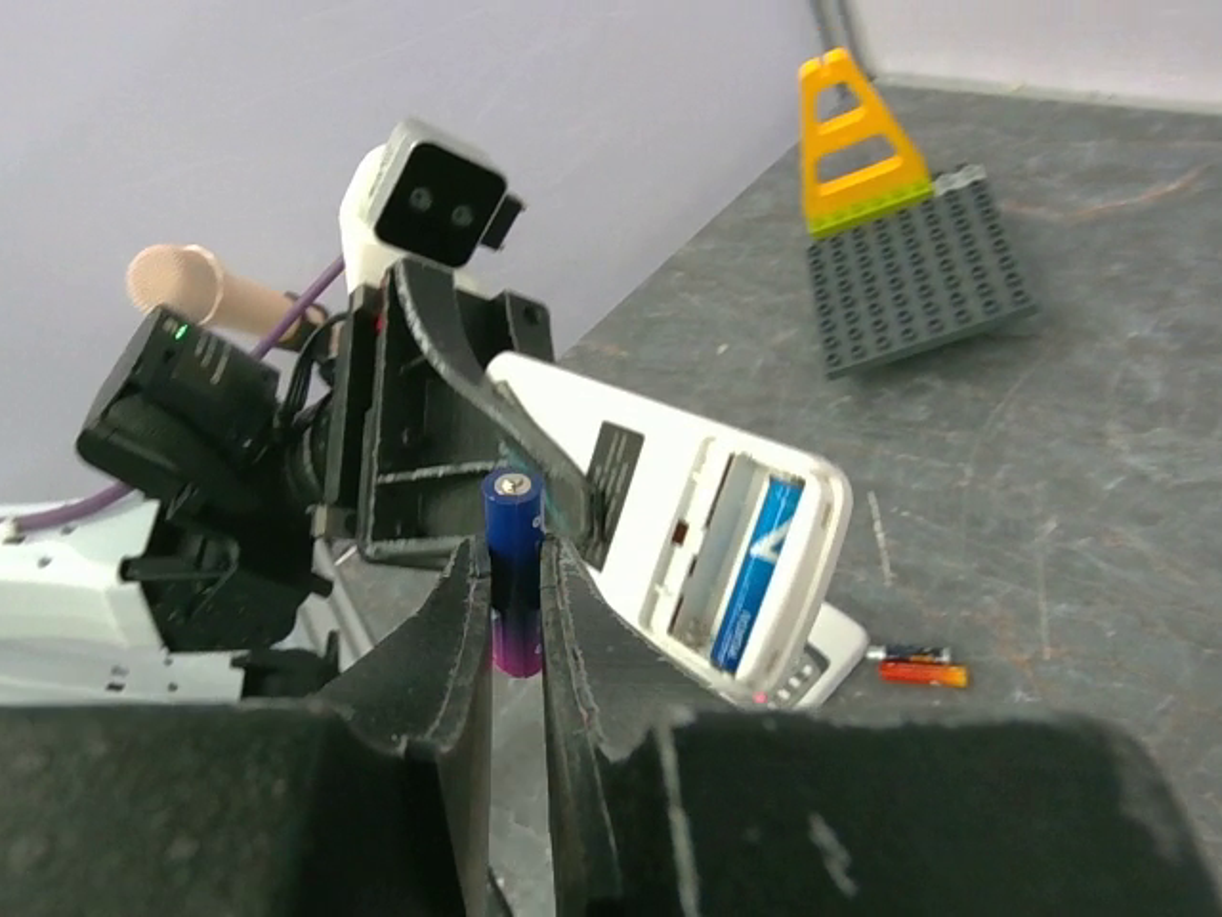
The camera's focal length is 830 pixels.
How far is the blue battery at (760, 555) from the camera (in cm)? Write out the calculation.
Real size ≈ 4.3 cm
Opposite edges: (722, 667), (787, 480)
Size in pixels = sqrt((787 - 722)^2 + (667 - 480)^2) = 198 px
Distance = focal length * real size / size in pixels = 830 * 4.3 / 198 = 18.0 cm
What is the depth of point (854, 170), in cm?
66.4
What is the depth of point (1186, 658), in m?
0.383
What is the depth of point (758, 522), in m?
0.177
